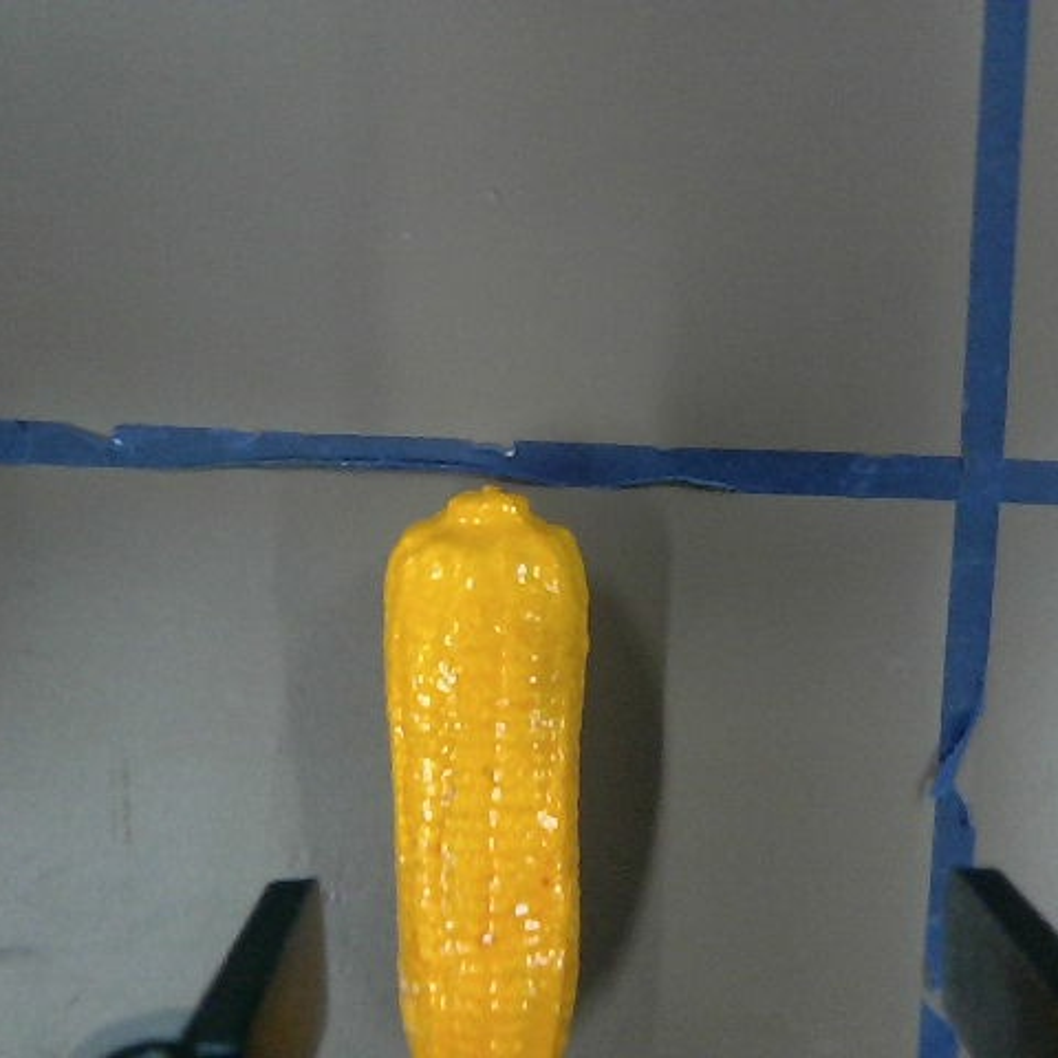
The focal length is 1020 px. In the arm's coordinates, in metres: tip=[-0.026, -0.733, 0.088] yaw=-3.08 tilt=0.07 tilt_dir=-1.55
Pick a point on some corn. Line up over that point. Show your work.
Corn: pixel (486, 583)
Spot straight below the gripper: (605, 777)
Offset right in the picture ≈ -0.024 m
Offset up in the picture ≈ 0.048 m
Picture right, in the arm's axes = (cos(yaw), sin(yaw)) = (cos(-3.08), sin(-3.08)) = (-0.998, -0.062)
Picture up, in the arm's axes = (-sin(yaw), cos(yaw)) = (0.062, -0.998)
Move = offset right × picture right + offset up × picture up = -0.024 × (-0.998, -0.062) + 0.048 × (0.062, -0.998) = (0.027, -0.046) m
Target = tip + move = (-0.026, -0.733) + (0.027, -0.046) = (0.001, -0.779) m
Distance to move = √(0.027² + (-0.046)²) = 0.053 m
Lined up before moving (within 0.02 m)? 0.053 ≥ 0.02, so no
